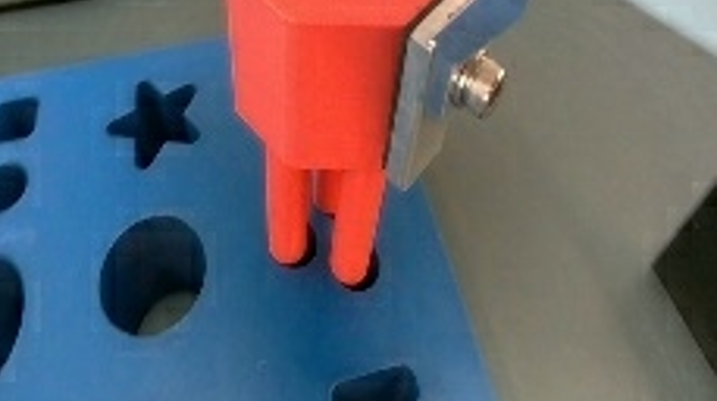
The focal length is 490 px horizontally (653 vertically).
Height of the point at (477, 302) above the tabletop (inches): 0.0
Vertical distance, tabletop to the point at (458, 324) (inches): 1.9
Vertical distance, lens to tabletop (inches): 8.6
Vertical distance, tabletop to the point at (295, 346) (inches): 1.9
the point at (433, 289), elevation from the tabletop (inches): 1.9
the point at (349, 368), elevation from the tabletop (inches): 1.9
